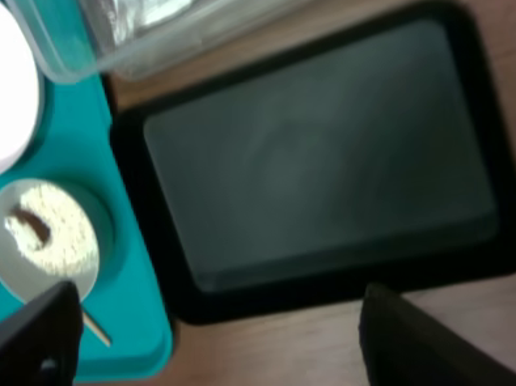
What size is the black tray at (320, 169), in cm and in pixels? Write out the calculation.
Real size ~ 28.2 cm
Opposite edges: (142, 229), (503, 126)
Size in the image = sqrt((503 - 142)**2 + (229 - 126)**2) = 375 px
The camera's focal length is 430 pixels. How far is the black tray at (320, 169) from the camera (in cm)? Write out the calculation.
Depth = focal length * real size / size in the image = 430 * 28.2 / 375 = 32.3 cm
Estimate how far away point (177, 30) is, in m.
0.25
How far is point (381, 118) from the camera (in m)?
0.32
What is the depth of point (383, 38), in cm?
30.8
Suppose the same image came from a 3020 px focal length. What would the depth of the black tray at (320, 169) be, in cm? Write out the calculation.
Depth = focal length * real size / size in the image = 3020 * 28.2 / 375 = 227.1 cm
